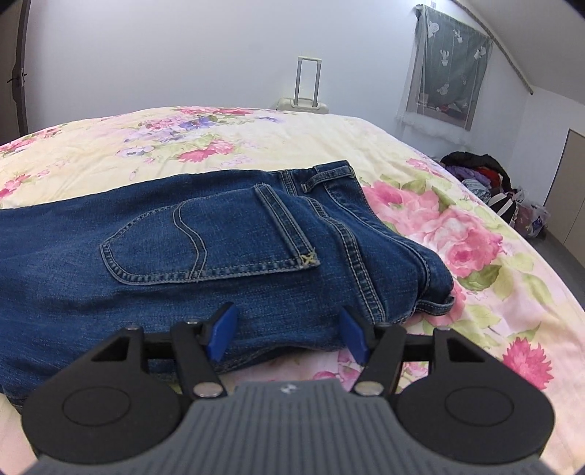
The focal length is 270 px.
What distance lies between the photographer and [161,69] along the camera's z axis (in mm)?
1503

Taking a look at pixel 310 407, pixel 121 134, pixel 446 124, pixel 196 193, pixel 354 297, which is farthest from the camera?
pixel 446 124

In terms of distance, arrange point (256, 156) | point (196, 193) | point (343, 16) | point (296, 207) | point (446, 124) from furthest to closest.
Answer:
point (446, 124), point (343, 16), point (256, 156), point (196, 193), point (296, 207)

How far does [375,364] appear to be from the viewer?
0.222 ft

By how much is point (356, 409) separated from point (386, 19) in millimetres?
2372

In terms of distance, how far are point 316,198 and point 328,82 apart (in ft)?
6.109

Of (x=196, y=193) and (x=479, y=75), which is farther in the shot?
(x=479, y=75)

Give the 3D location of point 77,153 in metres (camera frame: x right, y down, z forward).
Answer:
(-0.464, -0.202, 0.440)

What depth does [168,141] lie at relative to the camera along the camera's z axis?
1.621 ft

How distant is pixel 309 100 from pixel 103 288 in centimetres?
187.8

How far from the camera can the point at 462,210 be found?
0.318m

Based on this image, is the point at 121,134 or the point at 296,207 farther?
the point at 121,134

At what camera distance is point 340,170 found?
292mm

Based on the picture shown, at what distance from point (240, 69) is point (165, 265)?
6.264 ft

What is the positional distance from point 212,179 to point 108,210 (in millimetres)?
125

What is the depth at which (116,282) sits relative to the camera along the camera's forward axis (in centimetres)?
17.2

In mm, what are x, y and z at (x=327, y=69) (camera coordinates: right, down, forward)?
(276, -1277, 1672)

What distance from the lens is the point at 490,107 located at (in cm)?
185.0

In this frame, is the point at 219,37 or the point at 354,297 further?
the point at 219,37

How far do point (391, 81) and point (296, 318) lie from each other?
224.2cm

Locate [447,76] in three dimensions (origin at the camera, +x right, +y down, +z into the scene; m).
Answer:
(1.373, -1.470, 1.744)

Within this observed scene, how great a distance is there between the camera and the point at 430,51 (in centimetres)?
160.9

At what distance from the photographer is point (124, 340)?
0.251ft
